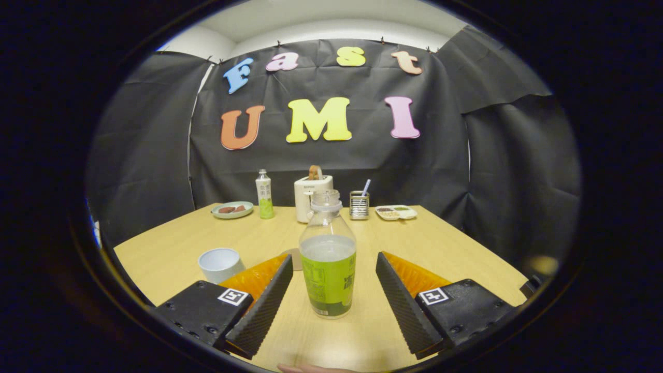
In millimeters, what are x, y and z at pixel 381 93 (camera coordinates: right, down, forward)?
(257, -627, 769)

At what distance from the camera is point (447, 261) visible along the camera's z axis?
0.908ft

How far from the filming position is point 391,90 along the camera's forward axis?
761 mm

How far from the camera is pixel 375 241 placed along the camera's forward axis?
0.444 meters

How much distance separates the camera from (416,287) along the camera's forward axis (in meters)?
0.081

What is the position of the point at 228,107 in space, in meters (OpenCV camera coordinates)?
(-0.719, -0.630, 0.797)

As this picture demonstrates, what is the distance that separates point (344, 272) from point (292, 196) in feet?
2.448

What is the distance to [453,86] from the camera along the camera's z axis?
0.657 metres

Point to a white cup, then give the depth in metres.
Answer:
(220, 263), 0.206 metres

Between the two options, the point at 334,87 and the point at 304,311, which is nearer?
the point at 304,311

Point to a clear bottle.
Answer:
(328, 259)

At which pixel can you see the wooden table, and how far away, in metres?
[445,243], 0.369 metres

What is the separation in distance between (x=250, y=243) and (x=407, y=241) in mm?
440

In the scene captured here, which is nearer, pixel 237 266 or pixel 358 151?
pixel 237 266

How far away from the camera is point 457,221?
2.636ft

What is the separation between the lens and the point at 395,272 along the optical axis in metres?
0.104

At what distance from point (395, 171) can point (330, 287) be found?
0.770 metres

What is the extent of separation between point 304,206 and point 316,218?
0.426 metres

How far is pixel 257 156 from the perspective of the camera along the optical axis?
32.85 inches

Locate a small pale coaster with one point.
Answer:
[295, 258]

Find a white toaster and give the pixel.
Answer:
(312, 198)

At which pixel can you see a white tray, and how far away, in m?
(395, 212), 0.650 m
